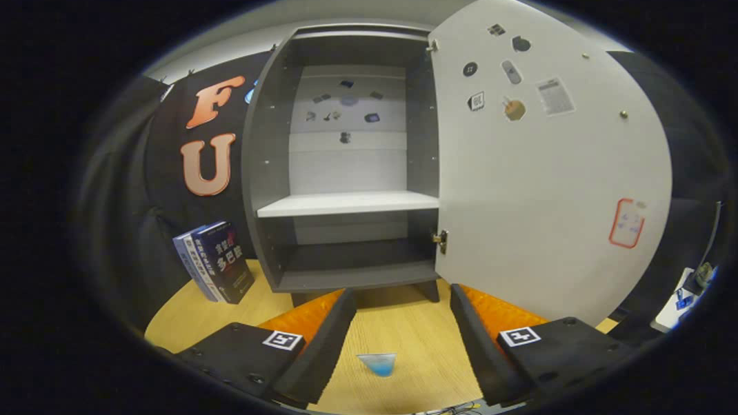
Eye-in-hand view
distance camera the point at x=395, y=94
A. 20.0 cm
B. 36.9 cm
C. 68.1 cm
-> C. 68.1 cm
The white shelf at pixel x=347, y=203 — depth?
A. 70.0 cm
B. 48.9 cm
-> B. 48.9 cm
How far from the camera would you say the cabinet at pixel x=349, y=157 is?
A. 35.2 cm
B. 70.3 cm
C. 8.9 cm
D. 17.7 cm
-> B. 70.3 cm
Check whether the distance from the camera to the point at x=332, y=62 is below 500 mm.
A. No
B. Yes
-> A. No
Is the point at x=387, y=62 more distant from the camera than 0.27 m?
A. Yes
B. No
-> A. Yes
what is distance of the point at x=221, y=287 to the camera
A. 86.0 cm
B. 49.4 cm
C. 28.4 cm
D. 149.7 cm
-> B. 49.4 cm
